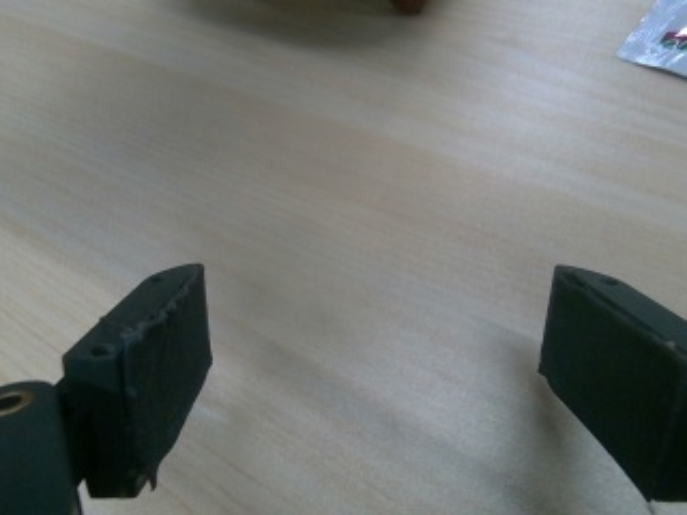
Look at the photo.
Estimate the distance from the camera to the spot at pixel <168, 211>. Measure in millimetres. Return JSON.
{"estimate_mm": 141}
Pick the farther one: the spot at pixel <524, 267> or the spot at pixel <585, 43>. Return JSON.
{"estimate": "spot at pixel <585, 43>"}
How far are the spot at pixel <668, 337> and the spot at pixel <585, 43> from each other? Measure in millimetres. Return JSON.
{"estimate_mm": 140}
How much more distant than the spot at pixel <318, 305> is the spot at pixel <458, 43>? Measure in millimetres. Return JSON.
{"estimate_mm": 52}
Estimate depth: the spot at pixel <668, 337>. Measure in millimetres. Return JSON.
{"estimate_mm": 66}
